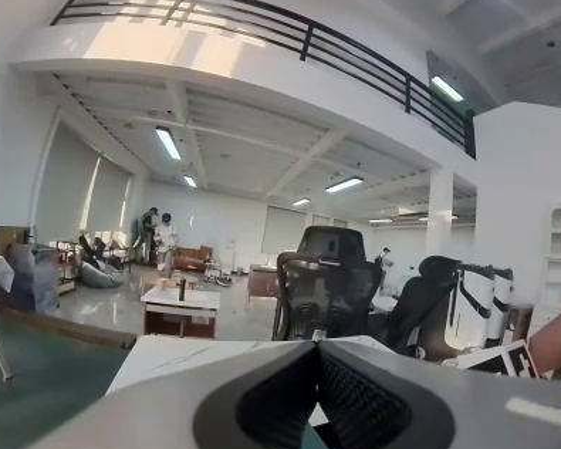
- How far does the camera sit from the spot at pixel x=462, y=287?
- 1.55 meters
- Please report the distance between the lens and the spot at pixel x=443, y=212.
- 2.32 meters
- How much distance separates the camera from the spot at pixel x=512, y=188?
- 1.93 meters
- For this image, determine the depth of the spot at pixel x=486, y=338.
- 1.45 meters
- What's the extra depth of the spot at pixel x=375, y=144 beyond the spot at pixel x=358, y=115?
- 0.73 meters
